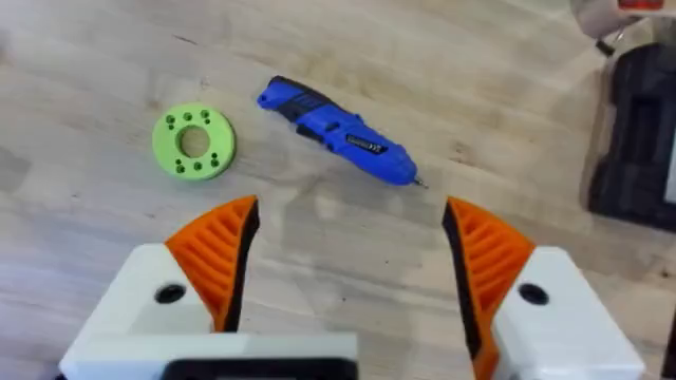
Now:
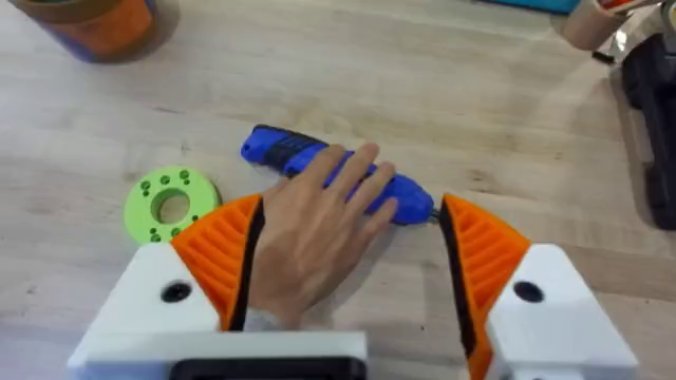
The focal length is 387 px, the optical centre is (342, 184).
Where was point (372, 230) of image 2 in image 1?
moved
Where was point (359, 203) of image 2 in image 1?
moved
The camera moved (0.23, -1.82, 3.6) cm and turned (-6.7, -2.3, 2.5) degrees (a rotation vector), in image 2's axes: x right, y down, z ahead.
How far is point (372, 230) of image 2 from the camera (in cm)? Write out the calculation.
Same point in image 1: it moved, so can't triangulate
Estimated depth: about 34.1 cm
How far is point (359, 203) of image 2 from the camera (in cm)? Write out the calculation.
Same point in image 1: it moved, so can't triangulate
Estimated depth: about 32.3 cm
